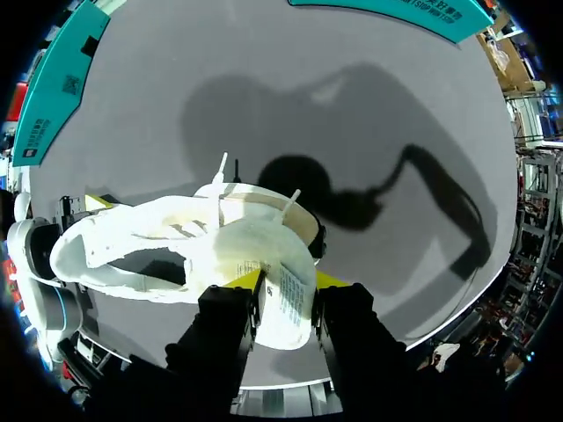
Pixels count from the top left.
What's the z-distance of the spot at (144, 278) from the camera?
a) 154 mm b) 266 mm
a)
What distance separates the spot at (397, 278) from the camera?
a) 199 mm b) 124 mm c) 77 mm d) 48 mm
a)
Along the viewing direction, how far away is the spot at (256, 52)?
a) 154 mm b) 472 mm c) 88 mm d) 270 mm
a)
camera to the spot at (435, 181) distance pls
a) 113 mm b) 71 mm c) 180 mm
c)
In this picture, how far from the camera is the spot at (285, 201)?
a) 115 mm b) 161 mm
b)
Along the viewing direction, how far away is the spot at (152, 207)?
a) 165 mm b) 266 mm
a)
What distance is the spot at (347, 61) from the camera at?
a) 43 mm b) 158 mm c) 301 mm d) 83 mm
b)
